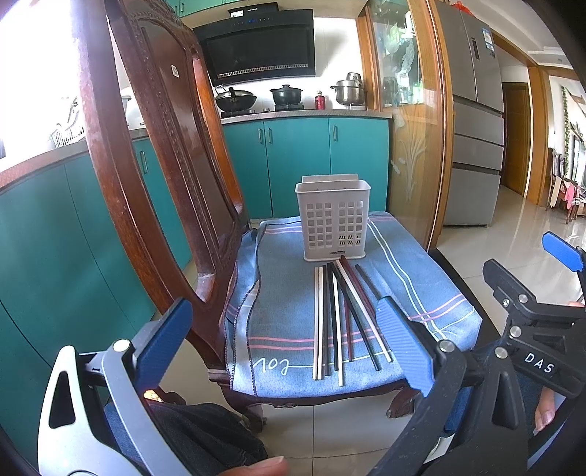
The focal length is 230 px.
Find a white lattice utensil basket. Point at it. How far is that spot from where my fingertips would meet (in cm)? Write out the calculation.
Where the fingertips would meet: at (283, 294), depth ≈ 13.1 cm
White lattice utensil basket: at (332, 202), depth ≈ 41.5 cm
Forward = object depth - fingertip depth = 41.5 - 13.1 = 28.4 cm
Right of the fingertips ≈ 9.3 cm
Down from the fingertips ≈ -9.9 cm
Total distance = √(forward² + right² + down²) = √(28.4² + 9.3² + (-9.9)²) = 31.5 cm
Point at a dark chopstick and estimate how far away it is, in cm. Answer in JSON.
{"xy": [336, 271], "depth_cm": 42.3}
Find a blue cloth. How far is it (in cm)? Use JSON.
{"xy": [269, 313], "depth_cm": 34.8}
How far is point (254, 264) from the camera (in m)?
0.472
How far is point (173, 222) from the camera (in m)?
1.053
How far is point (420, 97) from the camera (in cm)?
85.8
